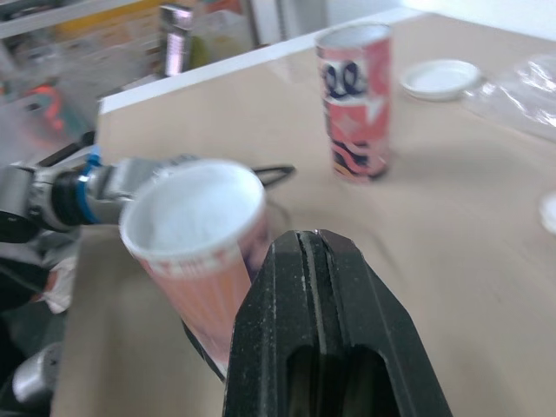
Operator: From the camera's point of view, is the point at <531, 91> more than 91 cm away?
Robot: nope
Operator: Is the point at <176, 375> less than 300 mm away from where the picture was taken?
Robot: yep
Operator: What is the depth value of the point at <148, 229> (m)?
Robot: ~0.17 m
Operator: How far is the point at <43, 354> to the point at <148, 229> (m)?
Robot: ~0.40 m
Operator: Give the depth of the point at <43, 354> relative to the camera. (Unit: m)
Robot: ~0.43 m
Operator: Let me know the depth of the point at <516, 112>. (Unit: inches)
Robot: ~17 in
